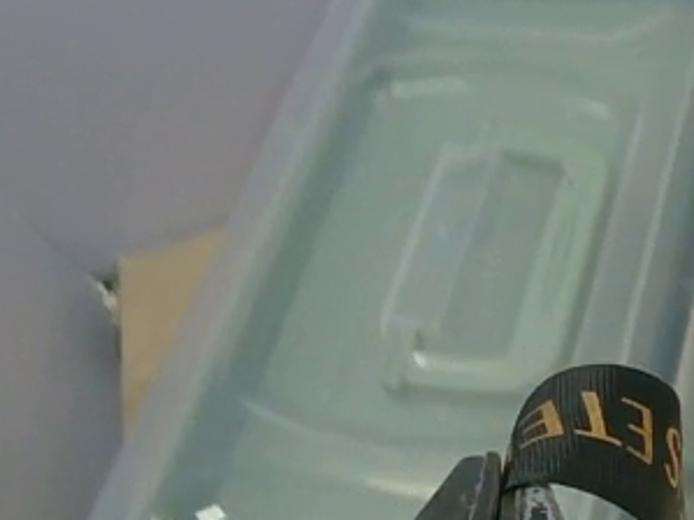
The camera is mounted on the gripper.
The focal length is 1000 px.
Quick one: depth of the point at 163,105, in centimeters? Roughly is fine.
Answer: 63 cm.
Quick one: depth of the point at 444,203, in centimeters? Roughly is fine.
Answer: 39 cm.
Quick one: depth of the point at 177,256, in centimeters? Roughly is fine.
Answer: 71 cm.
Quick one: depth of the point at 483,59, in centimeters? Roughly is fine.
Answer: 43 cm.
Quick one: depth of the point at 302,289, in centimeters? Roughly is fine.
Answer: 40 cm.
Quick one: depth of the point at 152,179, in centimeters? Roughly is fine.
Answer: 67 cm.
